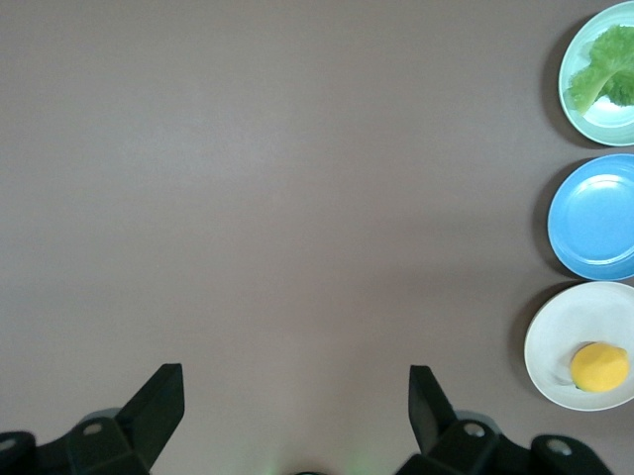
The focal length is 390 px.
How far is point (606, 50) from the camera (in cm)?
55.8
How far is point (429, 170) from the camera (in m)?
0.61
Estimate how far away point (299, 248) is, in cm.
63.9
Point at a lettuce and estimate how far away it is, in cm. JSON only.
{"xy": [606, 70], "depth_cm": 55.7}
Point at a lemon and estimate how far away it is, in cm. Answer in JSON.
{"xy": [599, 367], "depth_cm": 60.4}
